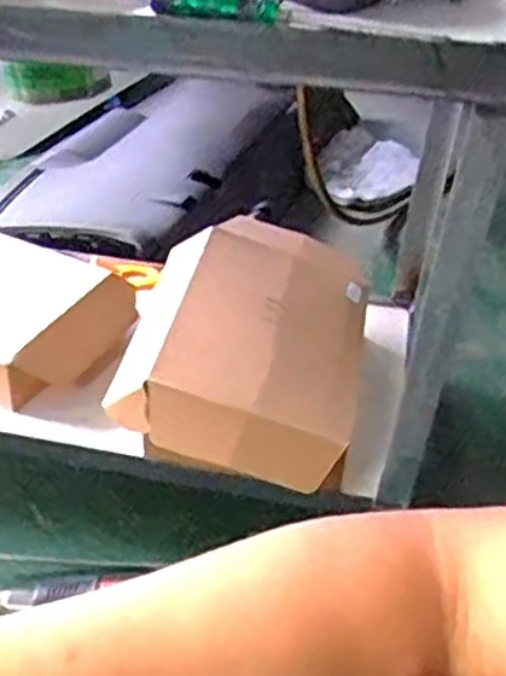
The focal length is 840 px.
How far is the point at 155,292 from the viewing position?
130.2 centimetres

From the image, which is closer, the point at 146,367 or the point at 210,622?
the point at 210,622

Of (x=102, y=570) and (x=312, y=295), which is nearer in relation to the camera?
(x=102, y=570)

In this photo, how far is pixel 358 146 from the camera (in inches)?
80.98

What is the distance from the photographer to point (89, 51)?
76.3cm

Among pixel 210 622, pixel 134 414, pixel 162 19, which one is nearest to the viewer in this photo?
pixel 210 622

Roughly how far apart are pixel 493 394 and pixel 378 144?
86.1 cm

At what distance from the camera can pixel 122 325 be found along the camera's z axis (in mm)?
1237

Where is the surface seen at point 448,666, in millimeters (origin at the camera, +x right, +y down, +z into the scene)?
(80, 134, 346)

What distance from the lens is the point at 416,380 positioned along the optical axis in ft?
3.020

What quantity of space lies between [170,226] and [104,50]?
758mm

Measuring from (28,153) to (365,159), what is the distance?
2.687ft

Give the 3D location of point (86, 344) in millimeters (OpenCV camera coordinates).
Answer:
(-245, 10, 1225)

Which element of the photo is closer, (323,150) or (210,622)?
(210,622)

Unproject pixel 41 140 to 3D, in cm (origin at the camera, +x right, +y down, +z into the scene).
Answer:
(-51.5, -48.1, 204.4)

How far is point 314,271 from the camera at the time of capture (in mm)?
1192

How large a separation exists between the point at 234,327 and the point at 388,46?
48.8 cm

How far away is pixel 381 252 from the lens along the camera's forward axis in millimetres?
1728

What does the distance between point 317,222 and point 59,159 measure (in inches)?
26.36

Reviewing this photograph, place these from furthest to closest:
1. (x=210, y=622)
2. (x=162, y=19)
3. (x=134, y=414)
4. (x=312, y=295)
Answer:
(x=312, y=295)
(x=134, y=414)
(x=162, y=19)
(x=210, y=622)

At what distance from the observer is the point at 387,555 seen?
0.356 m

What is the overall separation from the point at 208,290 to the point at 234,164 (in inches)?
23.14

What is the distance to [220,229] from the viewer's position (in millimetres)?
1223
